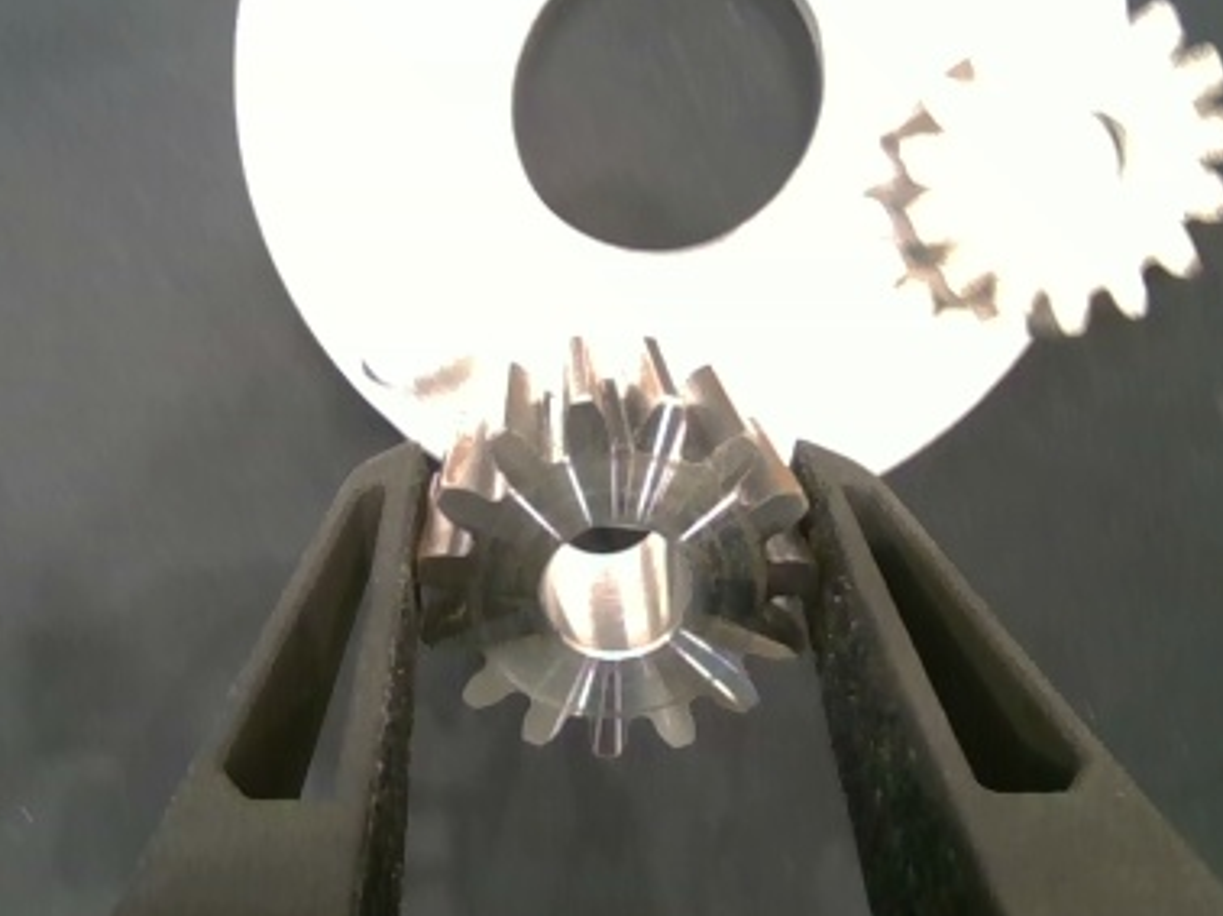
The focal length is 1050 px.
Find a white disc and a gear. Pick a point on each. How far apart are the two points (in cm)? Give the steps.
White disc: at (438, 270), depth ≈ 17.0 cm
Gear: at (609, 545), depth ≈ 11.4 cm
Difference across the image ≈ 4.9 cm
Depth difference = 17.0 - 11.4 = 5.6 cm
Total distance = √(difference across the image² + depth difference²) = √(4.9² + 5.6²) = 7.4 cm
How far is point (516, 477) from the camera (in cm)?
10.7
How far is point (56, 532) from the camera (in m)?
0.198
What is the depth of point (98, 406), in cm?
19.2
